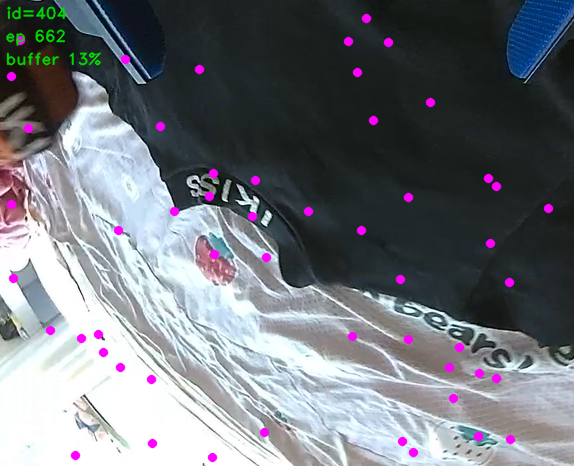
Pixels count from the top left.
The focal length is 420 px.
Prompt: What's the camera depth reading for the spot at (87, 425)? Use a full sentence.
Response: From the viewpoint of this photo, the spot at (87, 425) is 2.42m away.

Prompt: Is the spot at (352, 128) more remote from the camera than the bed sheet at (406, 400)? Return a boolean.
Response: false

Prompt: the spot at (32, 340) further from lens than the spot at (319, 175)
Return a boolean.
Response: true

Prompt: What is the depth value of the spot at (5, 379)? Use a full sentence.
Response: In camera coordinates, the spot at (5, 379) has a depth of 2.37m.

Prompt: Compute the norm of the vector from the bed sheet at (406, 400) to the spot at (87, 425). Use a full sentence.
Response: The segment joining the bed sheet at (406, 400) and the spot at (87, 425) has a length of 2.83m.

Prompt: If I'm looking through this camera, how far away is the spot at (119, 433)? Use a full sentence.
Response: The estimated depth of the spot at (119, 433) from the camera is 2.42m.

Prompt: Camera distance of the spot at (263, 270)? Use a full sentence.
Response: By my estimate, the spot at (263, 270) is 0.36m from the camera.

